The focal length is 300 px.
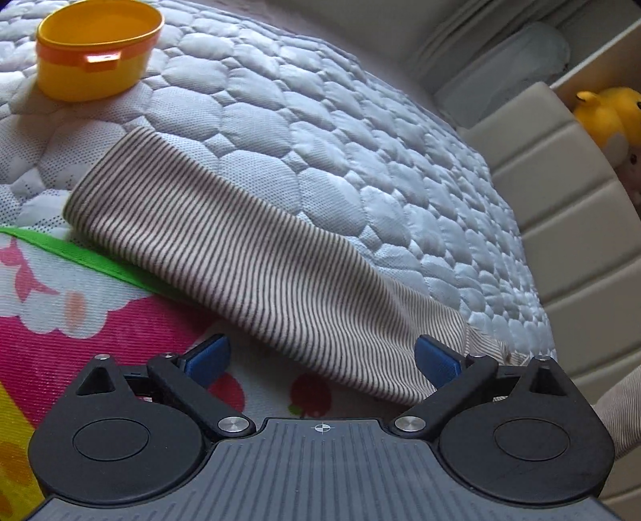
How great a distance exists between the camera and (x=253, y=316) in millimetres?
146

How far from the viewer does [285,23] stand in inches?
29.03

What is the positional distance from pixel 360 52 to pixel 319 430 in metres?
1.277

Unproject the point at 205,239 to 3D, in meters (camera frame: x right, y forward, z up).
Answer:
(-0.063, 0.154, 0.014)

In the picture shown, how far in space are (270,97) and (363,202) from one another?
0.155 meters

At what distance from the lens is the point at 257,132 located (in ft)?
0.827

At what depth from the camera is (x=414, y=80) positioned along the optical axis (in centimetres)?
122.2

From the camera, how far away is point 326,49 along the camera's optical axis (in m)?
0.421

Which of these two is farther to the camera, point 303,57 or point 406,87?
point 406,87

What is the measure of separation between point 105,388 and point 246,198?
139 millimetres

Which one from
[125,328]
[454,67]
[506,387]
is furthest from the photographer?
[454,67]

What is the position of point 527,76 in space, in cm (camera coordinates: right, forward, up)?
(96.8, 94.8, 88.4)

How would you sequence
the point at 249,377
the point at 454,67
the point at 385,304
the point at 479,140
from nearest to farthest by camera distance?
the point at 249,377 → the point at 385,304 → the point at 479,140 → the point at 454,67

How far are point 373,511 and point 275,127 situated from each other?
0.296 m

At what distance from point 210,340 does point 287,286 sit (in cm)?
6.3

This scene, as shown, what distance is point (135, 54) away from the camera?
15.7 cm

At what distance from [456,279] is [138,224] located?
336mm

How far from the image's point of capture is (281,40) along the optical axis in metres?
0.383

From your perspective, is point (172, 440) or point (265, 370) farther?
point (265, 370)

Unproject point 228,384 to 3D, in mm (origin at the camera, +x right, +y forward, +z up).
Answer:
(-48, 141, -62)

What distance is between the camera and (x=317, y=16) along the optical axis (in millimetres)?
944

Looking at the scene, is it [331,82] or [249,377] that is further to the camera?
[331,82]

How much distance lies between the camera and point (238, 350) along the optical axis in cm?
15.2
